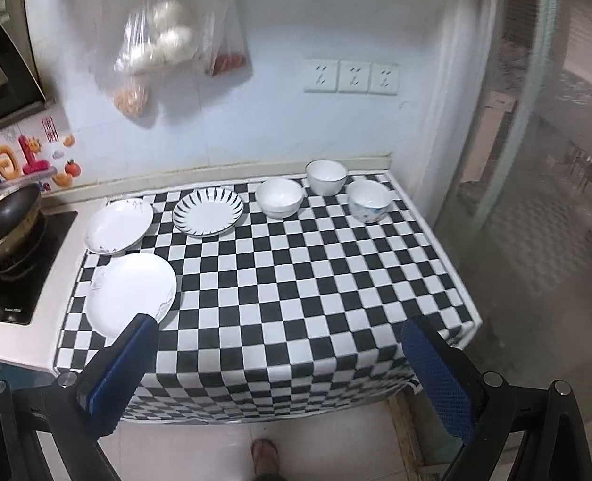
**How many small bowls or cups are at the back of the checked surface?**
There are three small bowls or cups.

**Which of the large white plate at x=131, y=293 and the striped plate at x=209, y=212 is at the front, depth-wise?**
large white plate

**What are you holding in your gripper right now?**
Nothing

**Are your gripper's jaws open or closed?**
Your gripper's jaws are open.

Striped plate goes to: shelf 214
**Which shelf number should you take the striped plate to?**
The striped plate should go to shelf 214.

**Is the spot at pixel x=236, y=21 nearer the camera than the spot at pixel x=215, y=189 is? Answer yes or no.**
yes

